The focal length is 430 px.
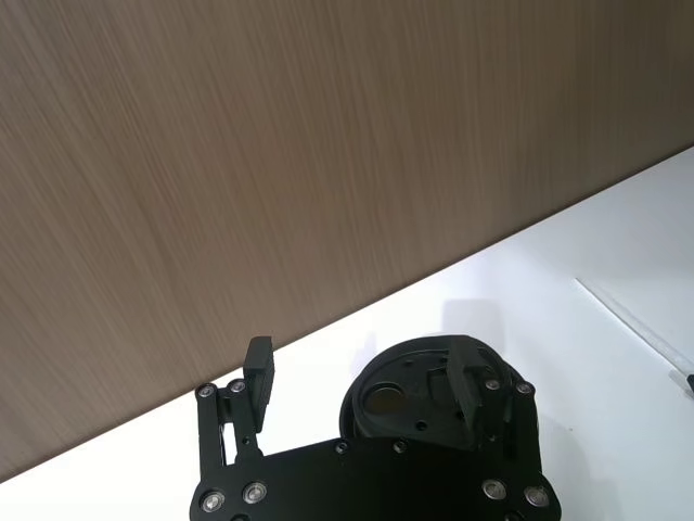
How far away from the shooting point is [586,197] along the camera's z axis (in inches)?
22.12

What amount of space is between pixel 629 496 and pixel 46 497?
1.348ft

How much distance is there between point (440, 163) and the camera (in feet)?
1.449

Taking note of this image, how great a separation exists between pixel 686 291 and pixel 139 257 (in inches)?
18.28

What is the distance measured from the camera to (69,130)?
29.6 cm

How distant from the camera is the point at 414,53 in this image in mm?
387

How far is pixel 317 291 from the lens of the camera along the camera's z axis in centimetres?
43.2

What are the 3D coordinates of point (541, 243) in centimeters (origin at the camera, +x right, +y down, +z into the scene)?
(22.4, -2.2, 48.6)

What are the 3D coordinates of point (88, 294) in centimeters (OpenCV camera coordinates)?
(-20.6, 2.6, 33.9)

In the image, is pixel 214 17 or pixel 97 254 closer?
pixel 214 17

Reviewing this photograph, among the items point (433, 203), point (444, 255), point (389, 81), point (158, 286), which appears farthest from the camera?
point (444, 255)

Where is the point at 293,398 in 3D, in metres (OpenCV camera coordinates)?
(-0.045, 0.117, 0.365)

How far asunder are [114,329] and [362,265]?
236mm

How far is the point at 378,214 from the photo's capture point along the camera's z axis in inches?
16.97

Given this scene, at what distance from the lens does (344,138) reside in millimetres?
386

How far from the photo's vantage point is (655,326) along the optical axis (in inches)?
13.28

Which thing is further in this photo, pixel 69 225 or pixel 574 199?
pixel 574 199

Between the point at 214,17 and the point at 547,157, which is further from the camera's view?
the point at 547,157

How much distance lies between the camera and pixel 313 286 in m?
0.428

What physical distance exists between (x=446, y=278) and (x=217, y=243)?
0.247 metres

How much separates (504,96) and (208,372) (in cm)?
41.3

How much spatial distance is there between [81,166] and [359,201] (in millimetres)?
232

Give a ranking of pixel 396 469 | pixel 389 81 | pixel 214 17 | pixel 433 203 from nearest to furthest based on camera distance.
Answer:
pixel 396 469
pixel 214 17
pixel 389 81
pixel 433 203
